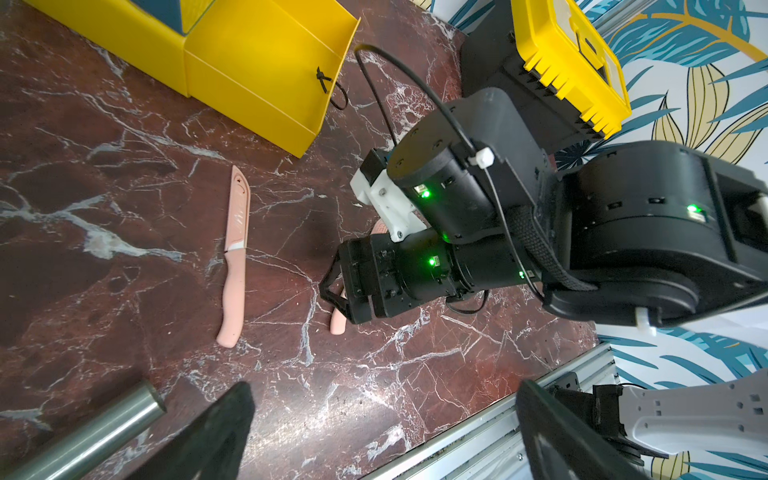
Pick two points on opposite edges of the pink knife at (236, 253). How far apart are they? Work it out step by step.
Real size ≈ 16.3 cm
Opposite edges: (228, 347), (243, 175)
Size in the image = √((243 - 228)² + (347 - 175)²) = 173 px
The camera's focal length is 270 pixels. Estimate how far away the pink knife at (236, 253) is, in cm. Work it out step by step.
Depth = focal length × real size / size in the image = 270 × 16.3 / 173 = 25.4 cm
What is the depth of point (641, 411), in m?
0.354
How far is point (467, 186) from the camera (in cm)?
14.0
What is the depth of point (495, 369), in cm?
44.5
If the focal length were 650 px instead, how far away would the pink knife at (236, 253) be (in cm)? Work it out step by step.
Depth = focal length × real size / size in the image = 650 × 16.3 / 173 = 61.2 cm
